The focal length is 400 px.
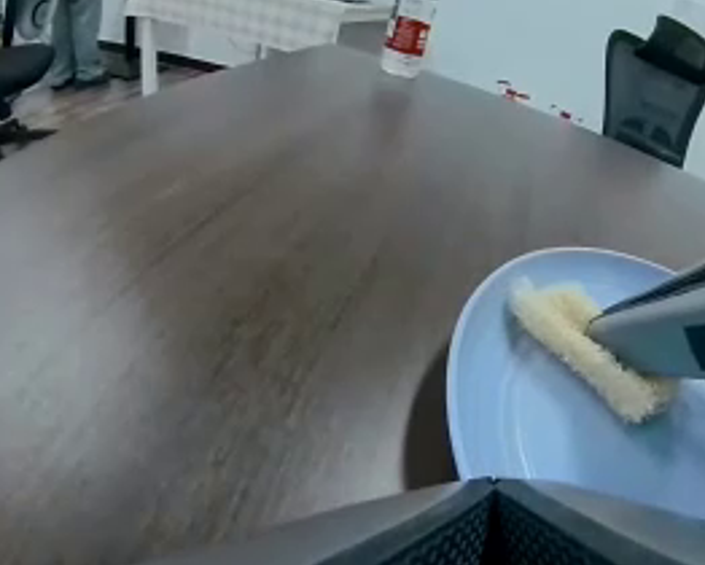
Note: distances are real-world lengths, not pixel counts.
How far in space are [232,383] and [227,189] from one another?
156 mm

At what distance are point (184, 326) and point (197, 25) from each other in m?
2.059

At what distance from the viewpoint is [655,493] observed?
13.1cm

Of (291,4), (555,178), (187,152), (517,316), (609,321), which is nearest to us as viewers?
(609,321)

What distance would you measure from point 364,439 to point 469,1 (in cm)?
281.8

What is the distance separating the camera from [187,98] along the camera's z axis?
0.406 m

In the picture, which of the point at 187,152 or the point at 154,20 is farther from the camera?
the point at 154,20

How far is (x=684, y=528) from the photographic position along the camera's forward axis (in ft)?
0.182

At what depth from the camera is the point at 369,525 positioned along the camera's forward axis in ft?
0.276

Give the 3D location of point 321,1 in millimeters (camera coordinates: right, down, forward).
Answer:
(-182, -1107, 1490)

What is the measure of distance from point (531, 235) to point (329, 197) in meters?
0.154

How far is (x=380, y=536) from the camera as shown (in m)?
0.078

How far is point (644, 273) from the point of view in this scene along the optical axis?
0.713ft

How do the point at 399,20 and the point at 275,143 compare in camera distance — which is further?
the point at 399,20

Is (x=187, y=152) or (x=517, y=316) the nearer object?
(x=517, y=316)

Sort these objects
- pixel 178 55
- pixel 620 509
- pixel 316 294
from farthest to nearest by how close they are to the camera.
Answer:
pixel 178 55, pixel 316 294, pixel 620 509

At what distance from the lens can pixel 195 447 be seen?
14.8cm

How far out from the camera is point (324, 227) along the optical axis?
0.263 m

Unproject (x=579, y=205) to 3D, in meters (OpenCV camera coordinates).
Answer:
(0.217, -0.078, 0.351)

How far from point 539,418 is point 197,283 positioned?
17.7 centimetres

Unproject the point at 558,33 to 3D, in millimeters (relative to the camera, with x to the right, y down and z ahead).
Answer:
(1170, -1577, 2061)

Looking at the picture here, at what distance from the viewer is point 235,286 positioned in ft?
0.702

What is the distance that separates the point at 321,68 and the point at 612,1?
7.998ft
